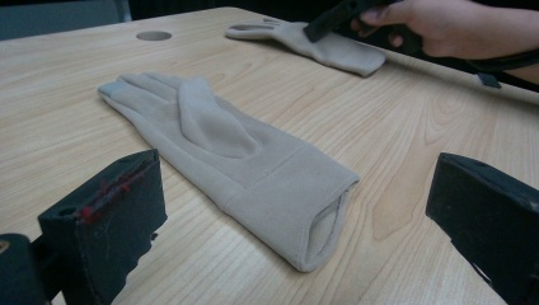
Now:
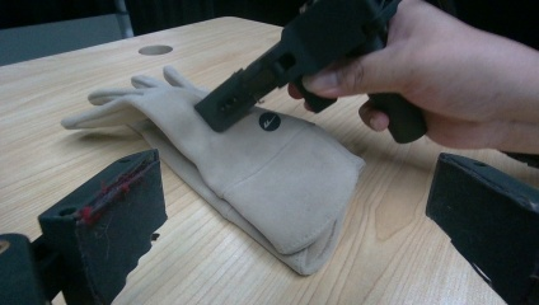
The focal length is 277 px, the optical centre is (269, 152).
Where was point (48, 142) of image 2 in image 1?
[37, 123]
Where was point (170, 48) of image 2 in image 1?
[169, 35]
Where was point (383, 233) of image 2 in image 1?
[380, 232]
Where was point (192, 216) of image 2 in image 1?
[185, 206]
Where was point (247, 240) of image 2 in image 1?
[242, 232]
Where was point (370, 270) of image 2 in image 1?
[366, 269]
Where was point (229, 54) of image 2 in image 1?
[229, 44]
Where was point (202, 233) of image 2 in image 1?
[195, 224]
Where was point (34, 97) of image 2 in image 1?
[25, 76]
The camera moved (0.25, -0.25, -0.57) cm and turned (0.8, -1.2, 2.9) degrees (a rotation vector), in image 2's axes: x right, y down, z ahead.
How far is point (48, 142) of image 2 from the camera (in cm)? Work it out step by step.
Match in image 1: (37, 123)
Lens distortion: small
Corrected for the turn = (37, 123) rotated by (-0.8, 1.2, -2.9) degrees = (46, 139)
Parallax in y = 139 − 142 = -3 px, too small to triangulate
Depth by eye ≈ 22.9 cm
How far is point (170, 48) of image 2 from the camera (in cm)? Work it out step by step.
Match in image 1: (169, 35)
Lens distortion: small
Corrected for the turn = (169, 35) rotated by (-0.8, 1.2, -2.9) degrees = (170, 45)
Parallax in y = 45 − 48 = -3 px, too small to triangulate
Depth by eye ≈ 42.5 cm
